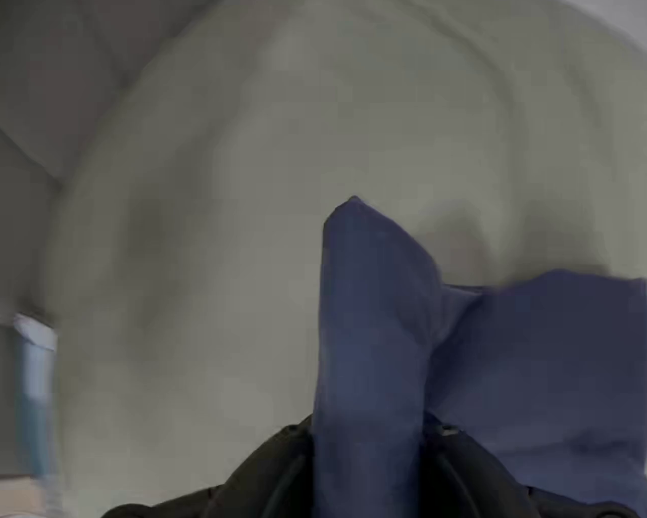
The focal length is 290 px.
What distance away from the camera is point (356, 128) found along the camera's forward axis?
0.20 meters

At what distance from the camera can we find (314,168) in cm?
19.4

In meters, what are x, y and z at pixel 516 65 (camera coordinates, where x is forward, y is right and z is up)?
(0.228, 0.201, 0.229)

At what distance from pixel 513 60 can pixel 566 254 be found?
9.84 inches

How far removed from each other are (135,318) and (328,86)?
0.24 meters

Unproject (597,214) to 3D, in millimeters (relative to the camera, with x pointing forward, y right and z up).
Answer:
(155, 212, 45)

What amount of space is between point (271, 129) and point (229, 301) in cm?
13.4

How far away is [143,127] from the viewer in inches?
9.90

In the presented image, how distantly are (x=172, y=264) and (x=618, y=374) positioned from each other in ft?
1.12

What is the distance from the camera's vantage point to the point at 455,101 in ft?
0.68

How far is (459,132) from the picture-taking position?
7.63 inches

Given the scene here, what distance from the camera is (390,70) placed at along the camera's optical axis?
0.23 meters

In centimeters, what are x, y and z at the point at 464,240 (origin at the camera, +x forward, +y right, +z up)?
(16.3, 8.6, 1.3)

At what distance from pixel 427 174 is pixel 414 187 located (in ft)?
0.05

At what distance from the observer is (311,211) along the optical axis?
0.18m

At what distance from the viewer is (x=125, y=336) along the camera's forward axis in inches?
7.59

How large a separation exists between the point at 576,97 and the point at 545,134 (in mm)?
121

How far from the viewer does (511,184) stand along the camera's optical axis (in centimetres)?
17.2

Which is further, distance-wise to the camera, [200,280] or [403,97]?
[403,97]

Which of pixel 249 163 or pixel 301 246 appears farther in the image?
pixel 249 163

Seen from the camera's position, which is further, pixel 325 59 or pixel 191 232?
pixel 325 59
